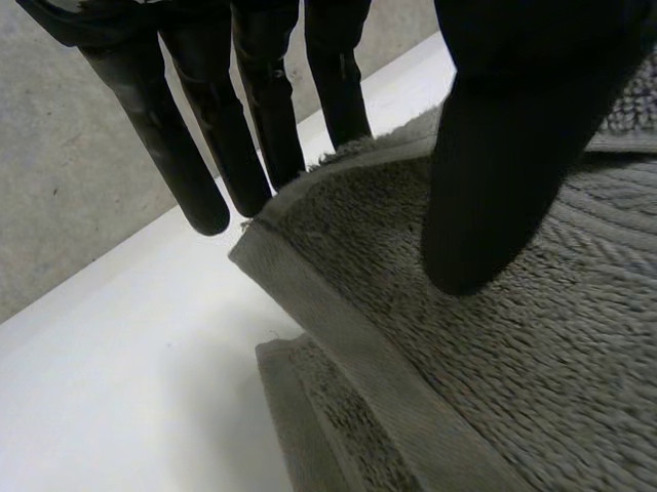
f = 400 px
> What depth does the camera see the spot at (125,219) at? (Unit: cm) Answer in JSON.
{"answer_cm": 56.7}
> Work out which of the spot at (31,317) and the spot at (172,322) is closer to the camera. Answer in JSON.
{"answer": "spot at (172,322)"}
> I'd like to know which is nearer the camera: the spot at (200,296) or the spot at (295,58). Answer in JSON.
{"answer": "spot at (200,296)"}
